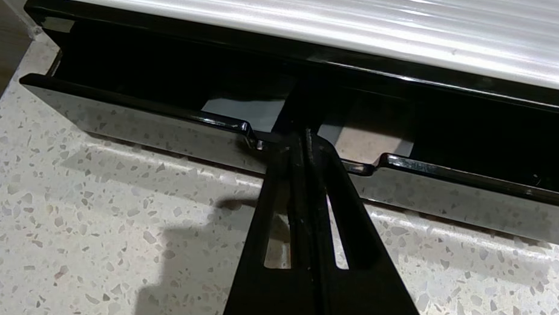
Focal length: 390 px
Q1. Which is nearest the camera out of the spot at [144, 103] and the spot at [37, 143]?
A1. The spot at [144, 103]

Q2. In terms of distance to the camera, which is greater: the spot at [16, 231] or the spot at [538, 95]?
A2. The spot at [16, 231]

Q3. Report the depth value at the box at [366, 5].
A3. 128 millimetres

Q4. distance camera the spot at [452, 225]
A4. 169 millimetres

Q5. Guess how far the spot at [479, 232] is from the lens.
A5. 168 millimetres

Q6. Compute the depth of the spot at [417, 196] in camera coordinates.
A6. 141 millimetres

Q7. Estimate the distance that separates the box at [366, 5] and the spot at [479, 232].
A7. 107 millimetres

